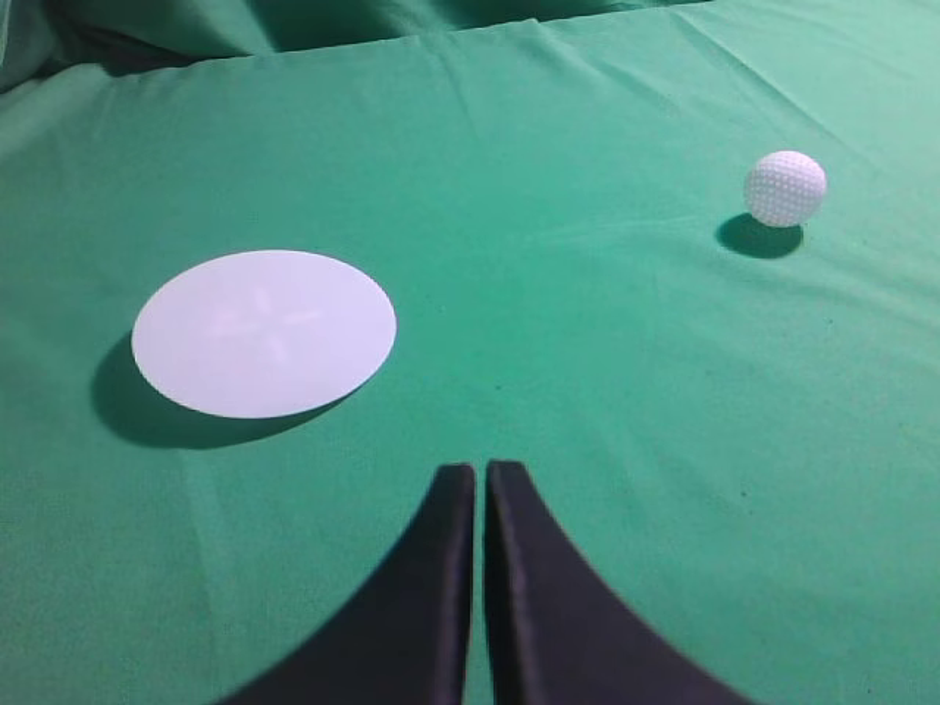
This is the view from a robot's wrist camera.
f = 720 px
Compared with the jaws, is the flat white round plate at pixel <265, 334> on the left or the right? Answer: I'd say left.
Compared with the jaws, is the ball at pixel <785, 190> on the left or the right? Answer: I'd say right.
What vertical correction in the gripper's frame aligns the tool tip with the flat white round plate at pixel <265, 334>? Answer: Move 5.2 cm down.
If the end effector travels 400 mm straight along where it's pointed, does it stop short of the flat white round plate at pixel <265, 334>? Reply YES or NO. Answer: NO
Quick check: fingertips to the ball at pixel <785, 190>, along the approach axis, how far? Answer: About 27.3 cm, forward only.
